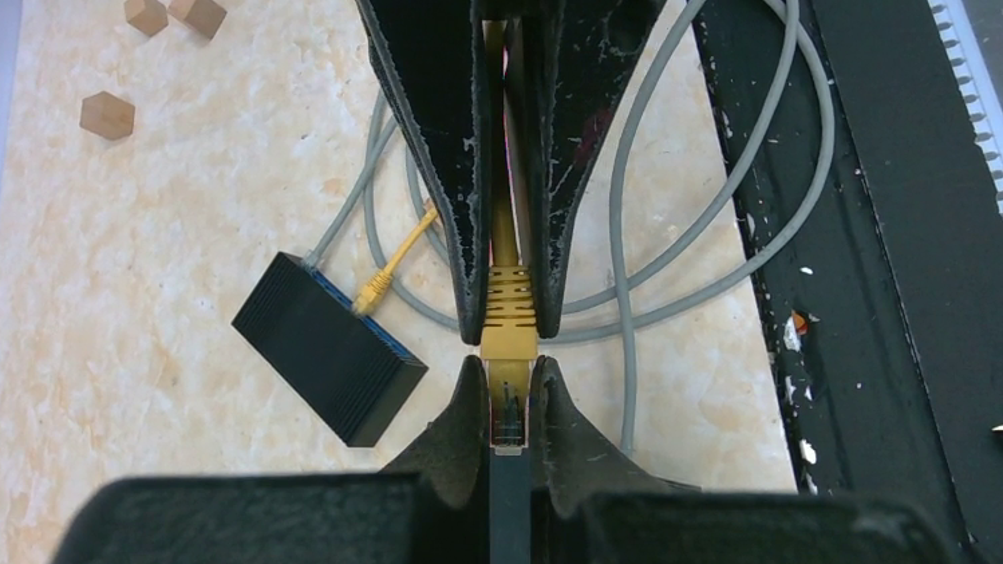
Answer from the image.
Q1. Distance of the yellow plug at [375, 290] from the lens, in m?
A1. 0.390 metres

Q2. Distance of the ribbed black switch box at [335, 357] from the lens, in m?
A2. 0.379 metres

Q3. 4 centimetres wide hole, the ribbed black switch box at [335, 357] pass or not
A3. no

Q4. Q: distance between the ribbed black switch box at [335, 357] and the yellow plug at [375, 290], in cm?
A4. 5.1 centimetres

